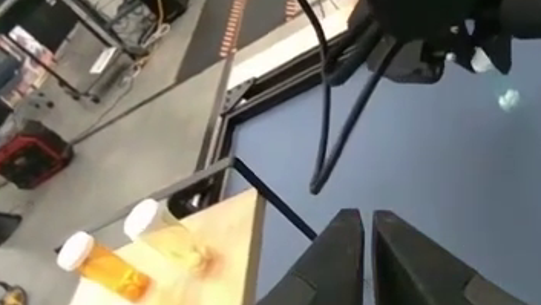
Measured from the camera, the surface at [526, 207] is 38.4 cm away.
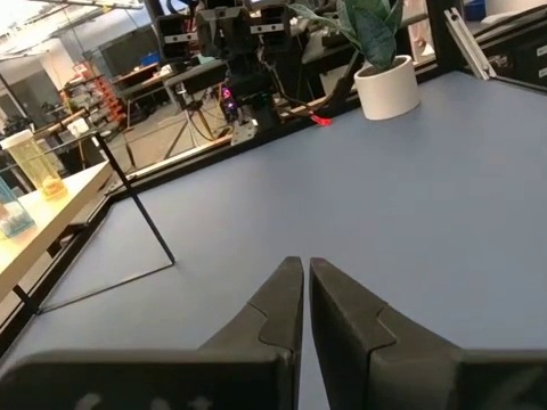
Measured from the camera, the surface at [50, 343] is 37.2 cm away.
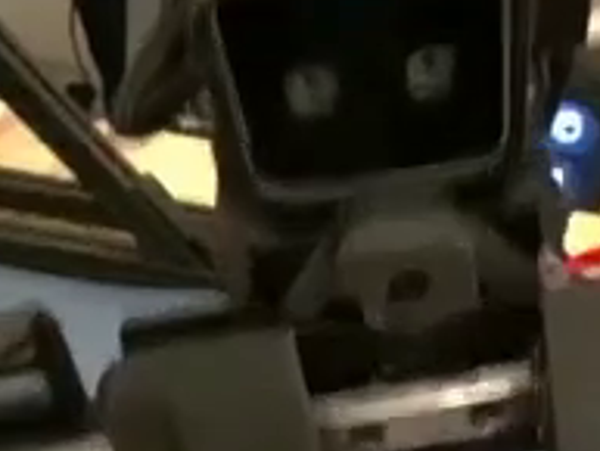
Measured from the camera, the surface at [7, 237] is 59.9 cm away.
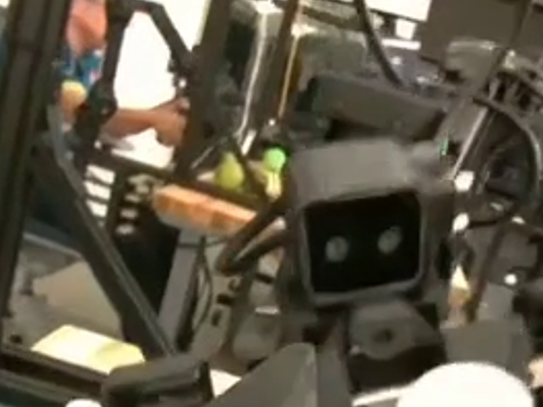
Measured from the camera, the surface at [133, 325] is 59.8 cm away.
